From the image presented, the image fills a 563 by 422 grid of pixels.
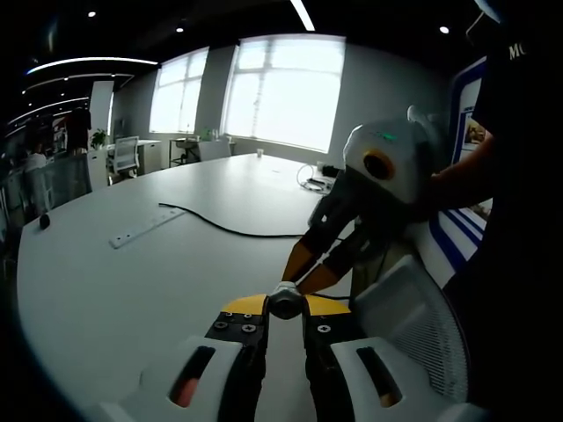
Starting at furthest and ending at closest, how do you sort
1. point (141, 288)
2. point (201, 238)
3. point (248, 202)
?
1. point (248, 202)
2. point (201, 238)
3. point (141, 288)

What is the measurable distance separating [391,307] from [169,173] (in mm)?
1237

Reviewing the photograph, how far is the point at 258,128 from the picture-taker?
2.592 meters

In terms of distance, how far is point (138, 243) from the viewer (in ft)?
1.275

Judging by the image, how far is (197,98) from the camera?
274.4 centimetres

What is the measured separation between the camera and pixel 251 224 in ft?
1.984

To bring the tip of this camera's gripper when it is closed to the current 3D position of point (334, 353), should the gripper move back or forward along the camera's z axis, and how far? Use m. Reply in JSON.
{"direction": "back", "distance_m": 0.065}

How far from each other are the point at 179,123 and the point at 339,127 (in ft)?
10.241

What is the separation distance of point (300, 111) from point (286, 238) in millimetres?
2284

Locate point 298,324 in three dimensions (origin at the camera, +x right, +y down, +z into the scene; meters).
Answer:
(0.025, 0.204, 0.297)

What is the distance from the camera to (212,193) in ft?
2.612

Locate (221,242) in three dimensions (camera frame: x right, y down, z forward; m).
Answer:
(-0.175, 0.079, 0.487)

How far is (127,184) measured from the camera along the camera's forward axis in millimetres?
728

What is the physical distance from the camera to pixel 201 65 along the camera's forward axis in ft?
8.146

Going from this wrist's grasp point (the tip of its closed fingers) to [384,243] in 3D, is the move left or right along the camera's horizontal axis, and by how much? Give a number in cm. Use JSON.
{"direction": "right", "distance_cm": 8.9}

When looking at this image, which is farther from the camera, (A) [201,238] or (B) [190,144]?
(B) [190,144]

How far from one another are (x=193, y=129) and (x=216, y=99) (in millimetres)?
798

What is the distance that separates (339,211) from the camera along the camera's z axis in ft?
0.564

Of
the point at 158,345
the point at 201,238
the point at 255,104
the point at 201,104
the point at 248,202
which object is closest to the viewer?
the point at 158,345

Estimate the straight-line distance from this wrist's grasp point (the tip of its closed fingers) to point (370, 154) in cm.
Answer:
11.9

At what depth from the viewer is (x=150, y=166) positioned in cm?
283.4

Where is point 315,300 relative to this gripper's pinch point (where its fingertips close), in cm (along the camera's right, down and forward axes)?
(1.5, -0.6, -1.2)

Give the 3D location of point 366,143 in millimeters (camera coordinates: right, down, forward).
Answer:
(60, -52, 122)

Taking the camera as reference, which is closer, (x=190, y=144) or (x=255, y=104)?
(x=255, y=104)

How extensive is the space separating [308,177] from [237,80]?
2.354m

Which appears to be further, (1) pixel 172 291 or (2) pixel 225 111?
(2) pixel 225 111

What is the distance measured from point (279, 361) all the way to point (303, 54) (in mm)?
3040
